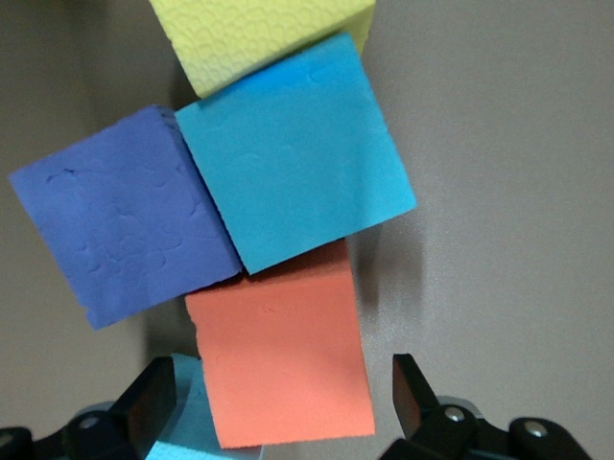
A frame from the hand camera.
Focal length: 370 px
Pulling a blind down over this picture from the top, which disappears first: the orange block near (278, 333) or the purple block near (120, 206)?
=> The purple block
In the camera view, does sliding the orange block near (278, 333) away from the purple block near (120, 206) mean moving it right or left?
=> Right
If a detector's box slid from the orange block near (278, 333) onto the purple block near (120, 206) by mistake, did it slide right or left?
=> Left
